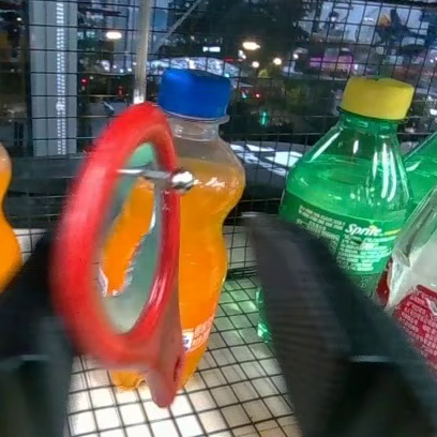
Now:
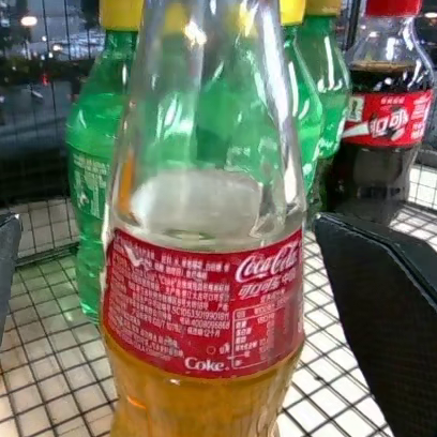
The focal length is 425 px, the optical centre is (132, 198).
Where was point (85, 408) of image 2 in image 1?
[276, 414]
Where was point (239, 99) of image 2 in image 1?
out of view
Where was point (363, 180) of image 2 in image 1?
out of view
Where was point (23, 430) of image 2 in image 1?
[228, 420]
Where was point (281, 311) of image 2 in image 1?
out of view
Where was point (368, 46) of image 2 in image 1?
out of view
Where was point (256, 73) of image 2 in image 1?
out of view
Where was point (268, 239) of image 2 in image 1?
out of view
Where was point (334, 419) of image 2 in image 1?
out of view
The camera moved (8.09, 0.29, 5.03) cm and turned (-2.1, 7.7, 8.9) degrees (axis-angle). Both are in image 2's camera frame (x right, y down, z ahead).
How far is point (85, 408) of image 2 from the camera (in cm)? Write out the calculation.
In image 1: (276, 414)
Lens distortion: small
With the camera's turn undone = (276, 414) rotated by (2.1, -7.7, -8.9) degrees = (241, 368)
Disparity in x = 241 − 85 = 156 px
Pixels from centre = 241 − 132 = 109 px
Depth = (focal length × move right − pixels from centre × move ahead) ÷ disparity = (425 × 8.09 − 109 × 5.03) ÷ 156 = (3438.25 − 548.27) ÷ 156 = 2889.98 ÷ 156 = 18.5 cm
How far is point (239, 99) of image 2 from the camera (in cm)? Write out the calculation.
In image 1: out of view, so can't triangulate
Depth ≈ 9.3 cm
